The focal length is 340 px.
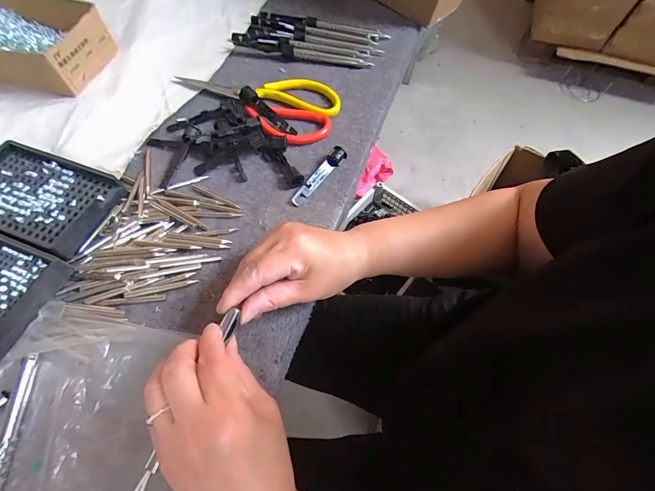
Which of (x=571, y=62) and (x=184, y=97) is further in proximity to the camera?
(x=571, y=62)

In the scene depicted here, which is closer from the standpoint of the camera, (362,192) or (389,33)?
(389,33)

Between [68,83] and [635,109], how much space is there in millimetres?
1947

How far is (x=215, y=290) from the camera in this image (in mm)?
306

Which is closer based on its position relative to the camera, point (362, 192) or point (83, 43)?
point (83, 43)

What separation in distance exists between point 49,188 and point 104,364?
19.2 cm

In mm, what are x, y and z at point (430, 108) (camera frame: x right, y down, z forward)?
(424, -565, 1376)

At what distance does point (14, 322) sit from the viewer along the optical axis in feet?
0.890

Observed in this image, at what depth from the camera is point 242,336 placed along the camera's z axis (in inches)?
11.13

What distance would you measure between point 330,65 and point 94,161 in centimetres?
32.1

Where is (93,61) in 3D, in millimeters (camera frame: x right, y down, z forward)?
(-300, -236, 431)

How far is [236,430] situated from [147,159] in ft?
1.038

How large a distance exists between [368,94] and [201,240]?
11.43 inches

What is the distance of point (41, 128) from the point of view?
0.386m

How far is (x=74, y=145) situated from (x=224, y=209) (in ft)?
0.631

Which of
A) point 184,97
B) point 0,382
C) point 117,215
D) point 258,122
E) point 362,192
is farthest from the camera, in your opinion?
point 362,192

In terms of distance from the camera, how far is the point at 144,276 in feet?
0.978

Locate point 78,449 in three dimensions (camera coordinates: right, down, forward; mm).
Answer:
(-179, 146, 241)

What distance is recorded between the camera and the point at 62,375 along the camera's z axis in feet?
0.864

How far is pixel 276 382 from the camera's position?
0.892ft

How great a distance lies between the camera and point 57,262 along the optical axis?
28.9cm

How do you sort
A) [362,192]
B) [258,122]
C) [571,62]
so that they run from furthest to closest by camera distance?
[571,62]
[362,192]
[258,122]

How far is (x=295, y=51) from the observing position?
467 mm
